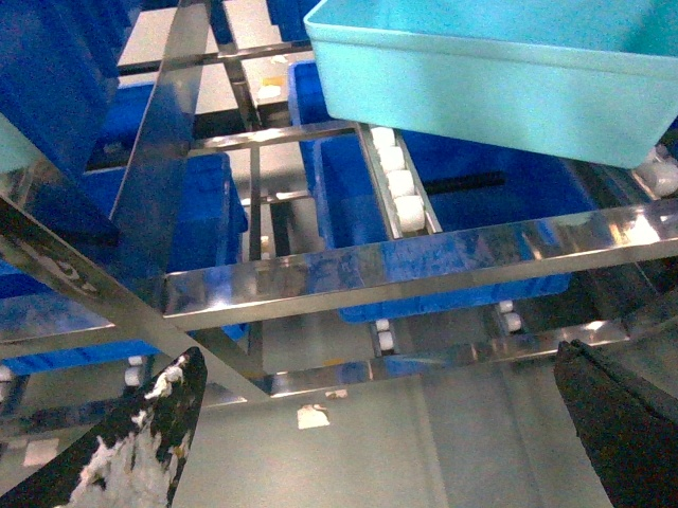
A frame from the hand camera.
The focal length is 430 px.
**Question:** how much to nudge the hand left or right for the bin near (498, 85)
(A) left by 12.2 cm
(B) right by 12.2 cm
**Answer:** (B) right by 12.2 cm

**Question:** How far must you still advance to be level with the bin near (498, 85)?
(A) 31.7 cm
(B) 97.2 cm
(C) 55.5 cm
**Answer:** (A) 31.7 cm

